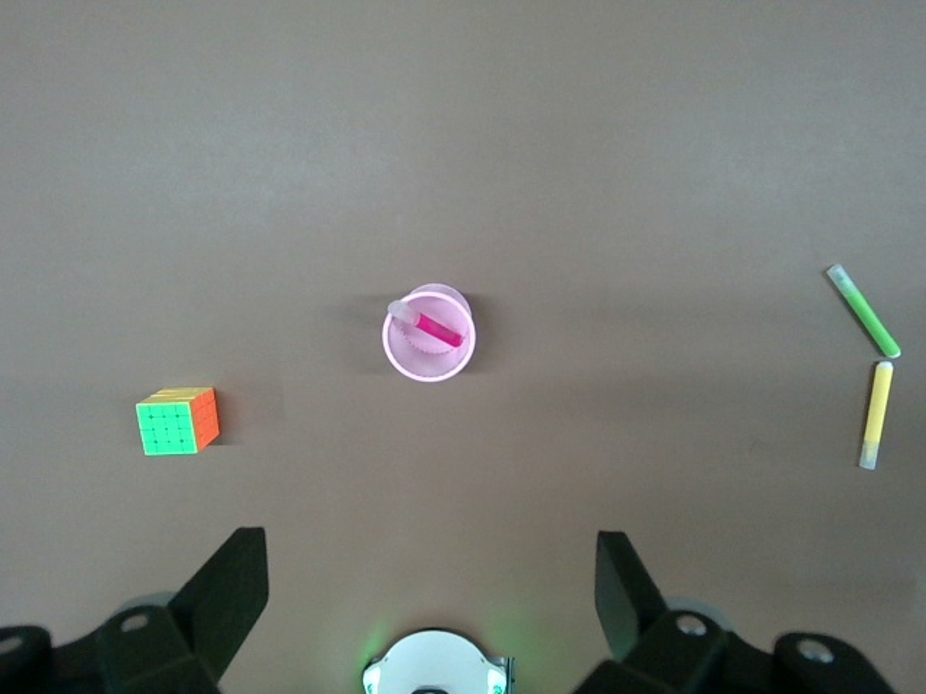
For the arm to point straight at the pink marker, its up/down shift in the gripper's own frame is 2.8 inches up.
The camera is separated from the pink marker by 21.5 inches.
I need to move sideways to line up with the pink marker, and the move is 2.2 inches to the left.
